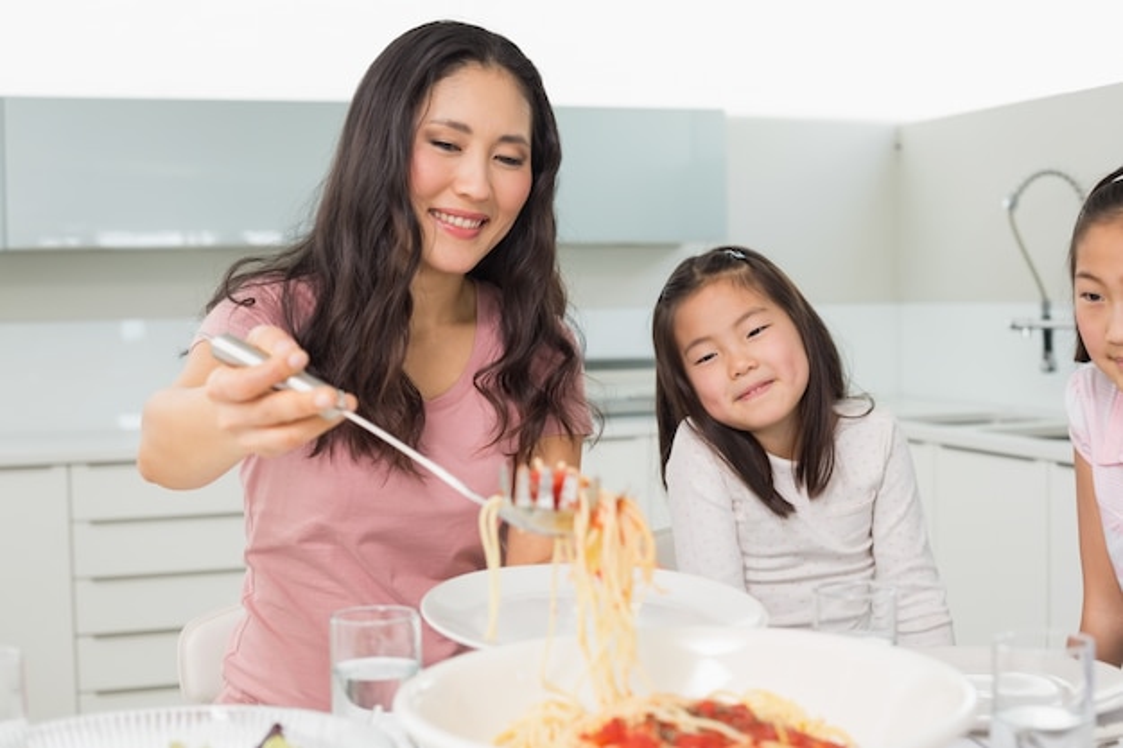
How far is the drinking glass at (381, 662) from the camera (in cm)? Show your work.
Edges: (368, 605), (368, 719)
True size ≈ 9.2 cm
Size in pixels = 719 - 605 = 114 px
Focal length ≈ 1330 px
Depth = focal length × true size / size in pixels = 1330 × 9.2 / 114 = 107.3 cm
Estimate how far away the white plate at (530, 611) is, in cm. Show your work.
Edges: (421, 615), (743, 591)
True size ≈ 32.1 cm
Size in pixels = √((743 - 421)² + (615 - 591)²) = 323 px
Depth = focal length × true size / size in pixels = 1330 × 32.1 / 323 = 132.2 cm
